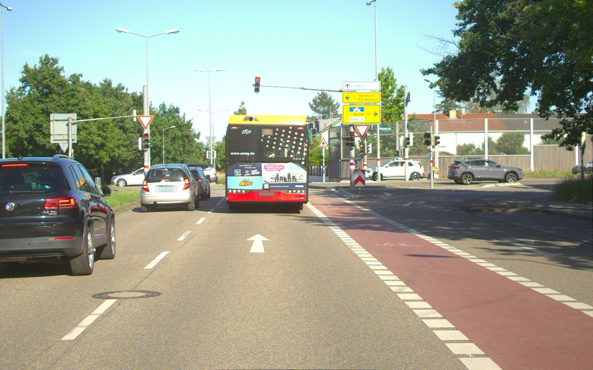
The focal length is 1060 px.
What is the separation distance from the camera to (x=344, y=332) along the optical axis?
32.1 ft

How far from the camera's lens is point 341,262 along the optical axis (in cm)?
1682

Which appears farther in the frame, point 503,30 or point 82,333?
point 503,30

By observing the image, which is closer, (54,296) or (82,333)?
(82,333)

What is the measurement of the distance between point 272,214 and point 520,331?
22.4m

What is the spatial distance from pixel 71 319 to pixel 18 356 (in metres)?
2.06

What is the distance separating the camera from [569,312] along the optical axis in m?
11.3

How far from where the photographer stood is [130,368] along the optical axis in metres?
8.07

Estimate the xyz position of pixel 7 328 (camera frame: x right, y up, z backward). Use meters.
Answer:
(-2.74, -1.40, -10.11)

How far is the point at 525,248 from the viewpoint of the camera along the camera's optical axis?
20215mm

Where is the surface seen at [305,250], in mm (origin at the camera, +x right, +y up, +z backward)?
(202, -1242, -19043)

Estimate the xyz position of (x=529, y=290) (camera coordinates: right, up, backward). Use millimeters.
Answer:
(2945, -1365, -13258)

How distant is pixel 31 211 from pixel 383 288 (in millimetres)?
4580

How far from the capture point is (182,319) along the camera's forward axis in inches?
413

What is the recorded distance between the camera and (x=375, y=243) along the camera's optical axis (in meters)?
21.0

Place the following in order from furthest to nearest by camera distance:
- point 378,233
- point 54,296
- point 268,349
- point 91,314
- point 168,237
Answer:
point 378,233 → point 168,237 → point 54,296 → point 91,314 → point 268,349

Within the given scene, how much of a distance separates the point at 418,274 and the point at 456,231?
34.9ft

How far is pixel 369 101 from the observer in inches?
2171

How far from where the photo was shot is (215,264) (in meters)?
16.3

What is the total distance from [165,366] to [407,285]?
6029 millimetres

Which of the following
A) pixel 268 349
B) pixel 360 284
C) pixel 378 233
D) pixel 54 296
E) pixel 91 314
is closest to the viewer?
pixel 268 349

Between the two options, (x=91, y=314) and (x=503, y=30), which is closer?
(x=91, y=314)

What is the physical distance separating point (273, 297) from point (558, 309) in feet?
10.5
